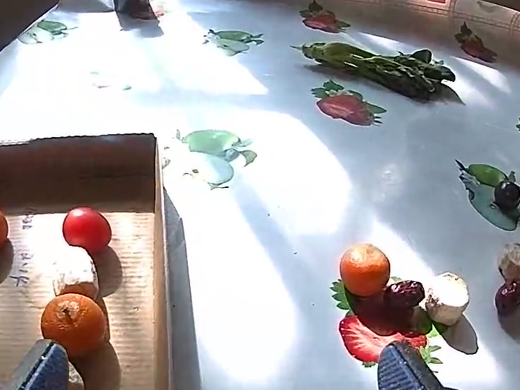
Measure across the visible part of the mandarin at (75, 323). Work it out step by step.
True span ≈ 3.7 cm
Edge pixels: (49, 300), (102, 346)
Apparent span = √((102 − 49)² + (346 − 300)²) = 70 px
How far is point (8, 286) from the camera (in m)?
0.253
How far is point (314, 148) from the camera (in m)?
0.371
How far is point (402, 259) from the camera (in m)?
0.287
